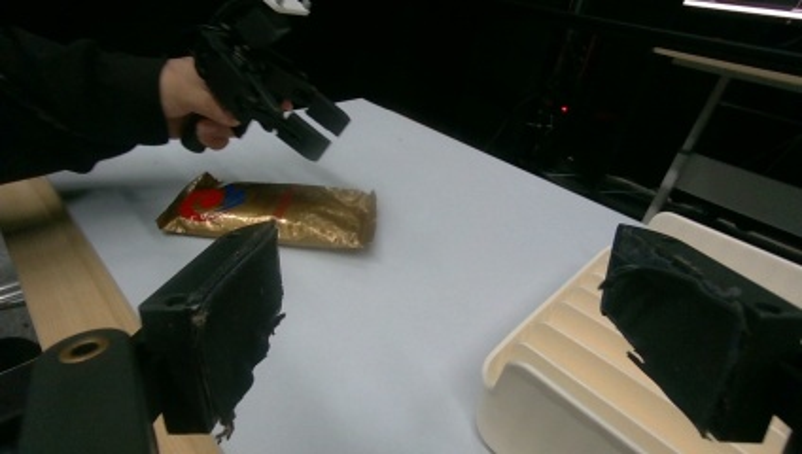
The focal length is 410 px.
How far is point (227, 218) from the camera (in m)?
0.377
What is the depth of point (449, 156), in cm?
60.5
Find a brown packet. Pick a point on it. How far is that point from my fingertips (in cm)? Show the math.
Where the fingertips would meet: pixel (432, 250), depth ≈ 11.2 cm
Brown packet: pixel (324, 216), depth ≈ 39.0 cm
Ahead = object depth - fingertip depth = 39.0 - 11.2 = 27.8 cm
Right of the fingertips ≈ -8.1 cm
Down from the fingertips ≈ -1.6 cm
Distance = √(ahead² + right² + down²) = √(27.8² + (-8.1)² + (-1.6)²) = 29.0 cm
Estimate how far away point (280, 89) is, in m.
0.375
